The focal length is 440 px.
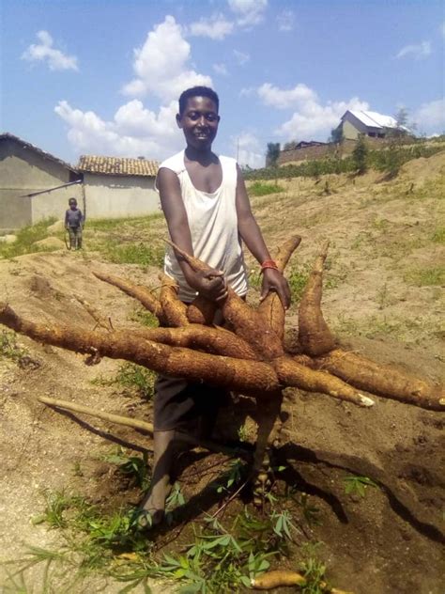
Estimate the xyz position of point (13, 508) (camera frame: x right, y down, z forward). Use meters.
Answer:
(-1.00, 1.01, 2.11)

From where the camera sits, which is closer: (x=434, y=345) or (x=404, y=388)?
(x=404, y=388)

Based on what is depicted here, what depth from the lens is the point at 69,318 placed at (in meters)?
4.47

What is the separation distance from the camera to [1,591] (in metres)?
1.71

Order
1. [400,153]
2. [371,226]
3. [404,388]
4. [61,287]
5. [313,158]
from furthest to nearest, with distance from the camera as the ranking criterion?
[313,158], [400,153], [371,226], [61,287], [404,388]

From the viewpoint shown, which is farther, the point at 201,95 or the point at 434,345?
the point at 434,345

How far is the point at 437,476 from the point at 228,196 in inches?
70.8

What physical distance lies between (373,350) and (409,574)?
2.06 meters

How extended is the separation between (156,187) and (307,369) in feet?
3.92

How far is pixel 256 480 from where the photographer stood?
2.14m

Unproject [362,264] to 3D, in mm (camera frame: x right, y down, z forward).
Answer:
(2388, -551, 7492)

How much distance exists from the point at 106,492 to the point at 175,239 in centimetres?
135

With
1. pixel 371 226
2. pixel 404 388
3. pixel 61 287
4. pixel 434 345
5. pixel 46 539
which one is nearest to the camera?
pixel 404 388

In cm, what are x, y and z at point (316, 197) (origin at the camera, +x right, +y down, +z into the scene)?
(296, -310, 1380)

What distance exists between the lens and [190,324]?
2045 millimetres

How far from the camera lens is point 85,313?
197 inches

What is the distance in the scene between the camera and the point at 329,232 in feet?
30.8

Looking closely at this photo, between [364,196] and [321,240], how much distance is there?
11.4ft

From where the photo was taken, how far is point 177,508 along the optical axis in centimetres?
214

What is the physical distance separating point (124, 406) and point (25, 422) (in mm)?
651

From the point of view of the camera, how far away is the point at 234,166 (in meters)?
2.38

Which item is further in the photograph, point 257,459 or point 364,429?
point 364,429

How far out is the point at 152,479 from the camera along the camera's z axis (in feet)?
6.98
